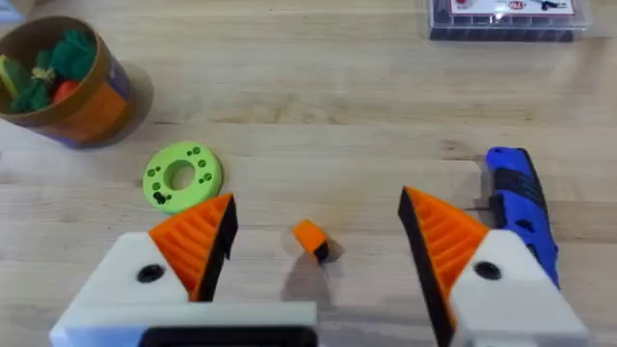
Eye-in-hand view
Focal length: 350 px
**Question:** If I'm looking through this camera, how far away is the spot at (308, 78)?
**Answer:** 47.2 cm

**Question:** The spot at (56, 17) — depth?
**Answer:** 41.2 cm

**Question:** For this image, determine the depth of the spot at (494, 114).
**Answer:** 43.3 cm

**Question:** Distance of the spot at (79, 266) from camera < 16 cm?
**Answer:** No

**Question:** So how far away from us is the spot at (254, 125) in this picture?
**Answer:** 45.1 cm

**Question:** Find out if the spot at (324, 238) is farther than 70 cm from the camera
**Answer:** No

